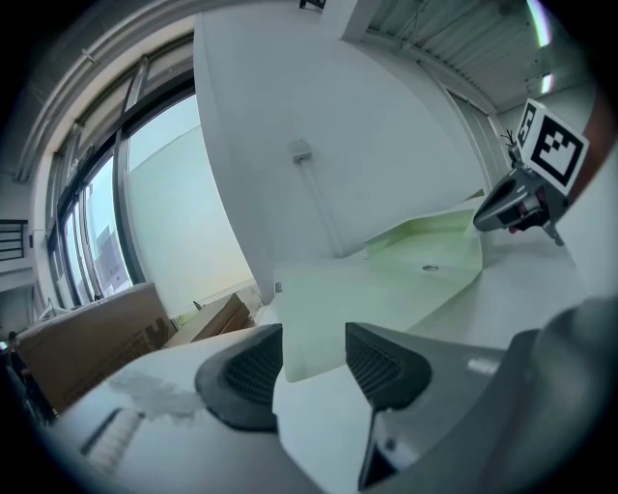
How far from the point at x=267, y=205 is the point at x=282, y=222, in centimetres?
~8.7 cm.
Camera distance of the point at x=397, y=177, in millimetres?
~642 mm.
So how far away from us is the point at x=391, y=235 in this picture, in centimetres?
~46.0 cm.
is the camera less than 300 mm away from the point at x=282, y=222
No.
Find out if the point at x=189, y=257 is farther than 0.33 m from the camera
Yes.
